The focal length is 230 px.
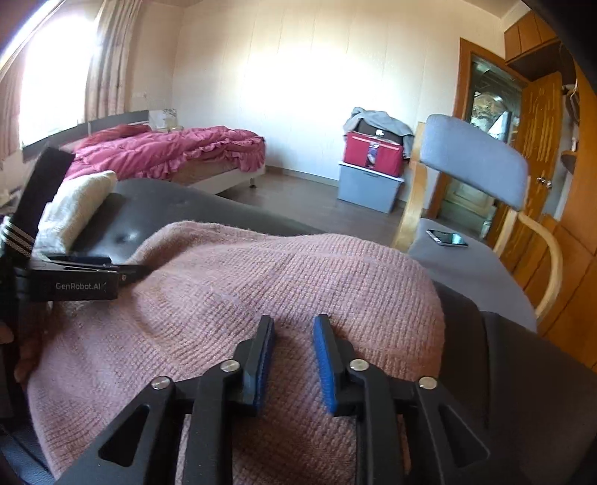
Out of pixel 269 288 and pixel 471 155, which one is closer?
pixel 269 288

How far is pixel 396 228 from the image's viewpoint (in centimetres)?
176.3

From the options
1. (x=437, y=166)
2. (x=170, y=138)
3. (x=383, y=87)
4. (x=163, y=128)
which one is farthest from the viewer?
(x=163, y=128)

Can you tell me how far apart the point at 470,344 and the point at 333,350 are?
21.4 cm

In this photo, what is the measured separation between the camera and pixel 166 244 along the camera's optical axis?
0.197 m

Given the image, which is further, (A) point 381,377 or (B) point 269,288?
(B) point 269,288

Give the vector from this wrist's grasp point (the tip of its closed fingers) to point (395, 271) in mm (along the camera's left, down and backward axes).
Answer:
(-60, -31, -1)

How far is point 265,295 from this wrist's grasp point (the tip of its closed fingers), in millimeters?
25

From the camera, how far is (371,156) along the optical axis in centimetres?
172.9

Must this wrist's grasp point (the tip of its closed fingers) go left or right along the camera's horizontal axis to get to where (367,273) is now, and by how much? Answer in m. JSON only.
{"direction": "right", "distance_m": 0.042}

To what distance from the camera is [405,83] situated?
1.541 meters

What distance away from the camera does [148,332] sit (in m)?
0.115

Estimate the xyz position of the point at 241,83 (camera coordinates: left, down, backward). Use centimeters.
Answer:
(63.4, -216.0, -212.6)

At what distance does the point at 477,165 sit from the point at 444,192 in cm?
172.8

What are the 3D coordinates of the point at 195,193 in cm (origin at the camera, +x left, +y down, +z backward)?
(19.9, -13.8, -42.0)

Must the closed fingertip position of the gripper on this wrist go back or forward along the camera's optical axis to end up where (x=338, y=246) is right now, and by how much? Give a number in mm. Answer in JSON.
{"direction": "forward", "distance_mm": 28}

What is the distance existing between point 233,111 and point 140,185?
2.560 metres

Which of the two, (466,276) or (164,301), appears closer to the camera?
(164,301)

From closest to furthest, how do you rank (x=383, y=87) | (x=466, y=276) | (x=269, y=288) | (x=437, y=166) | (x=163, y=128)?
(x=269, y=288) < (x=466, y=276) < (x=437, y=166) < (x=383, y=87) < (x=163, y=128)

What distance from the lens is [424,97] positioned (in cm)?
154.3

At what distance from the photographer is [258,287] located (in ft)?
0.454

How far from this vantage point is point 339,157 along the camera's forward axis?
222.6 cm

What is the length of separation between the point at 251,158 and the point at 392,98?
4.934ft

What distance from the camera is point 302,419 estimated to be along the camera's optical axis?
75 mm

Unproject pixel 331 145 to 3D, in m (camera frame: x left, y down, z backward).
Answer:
(-0.390, -1.225, -2.189)

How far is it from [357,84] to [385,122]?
68.2cm

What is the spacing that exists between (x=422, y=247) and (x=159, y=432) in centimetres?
61.8
